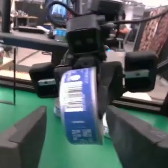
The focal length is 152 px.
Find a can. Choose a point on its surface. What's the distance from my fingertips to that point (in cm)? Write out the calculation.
Where the fingertips would meet: pixel (77, 111), depth: about 11.0 cm
Can: pixel (81, 105), depth: about 13.6 cm
Ahead = object depth - fingertip depth = 13.6 - 11.0 = 2.6 cm
Right of the fingertips: about 0.6 cm
Down from the fingertips: about -0.1 cm
Total distance = sqrt(ahead^2 + right^2 + down^2) = sqrt(2.6^2 + 0.6^2 + (-0.1)^2) = 2.7 cm
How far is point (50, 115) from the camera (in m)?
0.447
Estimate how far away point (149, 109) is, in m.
0.532
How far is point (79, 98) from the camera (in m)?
0.138
